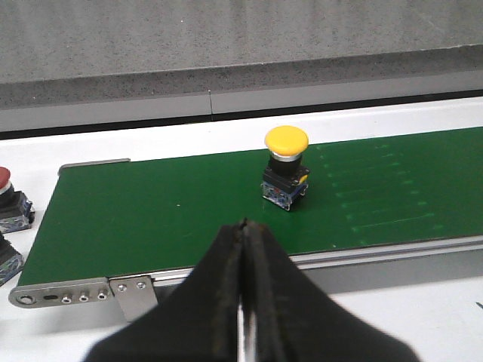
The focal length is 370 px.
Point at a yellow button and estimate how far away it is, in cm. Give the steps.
Pixel: (285, 139)
Edge pixels: (265, 140), (308, 140)
Apparent size = 308 - 265 = 43 px
True size ~ 3.6 cm
Depth = focal length * true size / apparent size = 370 * 3.6 / 43 = 31.0 cm
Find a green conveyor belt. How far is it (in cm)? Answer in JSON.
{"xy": [126, 218], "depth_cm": 35.7}
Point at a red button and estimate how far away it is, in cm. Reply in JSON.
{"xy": [4, 171], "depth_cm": 40.6}
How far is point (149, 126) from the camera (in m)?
0.60
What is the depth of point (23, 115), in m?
0.56
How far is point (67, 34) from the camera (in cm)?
63.2
